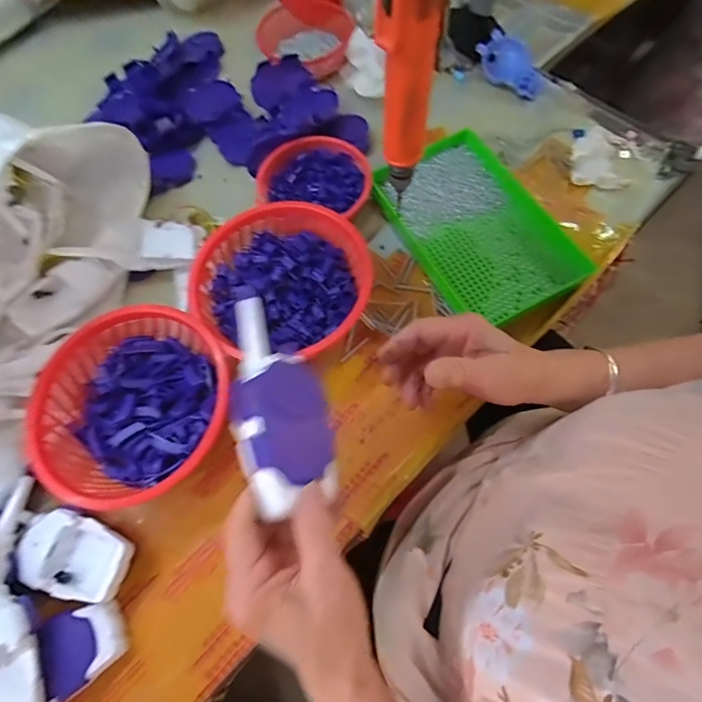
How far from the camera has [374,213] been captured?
52.7 centimetres

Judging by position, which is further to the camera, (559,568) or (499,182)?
(499,182)

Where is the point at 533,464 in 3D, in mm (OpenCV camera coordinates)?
(144, 89, 326)

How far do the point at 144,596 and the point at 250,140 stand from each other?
546 mm

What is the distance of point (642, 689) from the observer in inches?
7.02

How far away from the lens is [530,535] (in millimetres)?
272

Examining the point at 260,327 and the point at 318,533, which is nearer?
the point at 318,533

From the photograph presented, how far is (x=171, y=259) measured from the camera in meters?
0.494

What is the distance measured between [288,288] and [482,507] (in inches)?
11.49

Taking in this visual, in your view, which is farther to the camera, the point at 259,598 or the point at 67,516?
the point at 67,516

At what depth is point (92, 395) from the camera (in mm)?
428

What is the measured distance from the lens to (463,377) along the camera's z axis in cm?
30.6

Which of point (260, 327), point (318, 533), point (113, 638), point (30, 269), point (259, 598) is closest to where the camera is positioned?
point (259, 598)

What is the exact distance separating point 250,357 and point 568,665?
25.6 centimetres

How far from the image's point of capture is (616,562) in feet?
0.727

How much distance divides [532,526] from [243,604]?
0.617 feet

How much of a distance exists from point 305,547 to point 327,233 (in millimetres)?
323

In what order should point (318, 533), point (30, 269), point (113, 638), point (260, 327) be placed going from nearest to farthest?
point (318, 533)
point (260, 327)
point (113, 638)
point (30, 269)

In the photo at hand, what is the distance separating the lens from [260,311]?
31.6cm

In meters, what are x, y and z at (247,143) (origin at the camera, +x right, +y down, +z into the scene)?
(-0.140, -0.280, 0.560)

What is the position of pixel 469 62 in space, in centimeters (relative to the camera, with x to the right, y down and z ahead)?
(17.0, -41.4, 59.4)

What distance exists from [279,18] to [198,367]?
0.584m

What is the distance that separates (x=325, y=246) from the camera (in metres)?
0.460
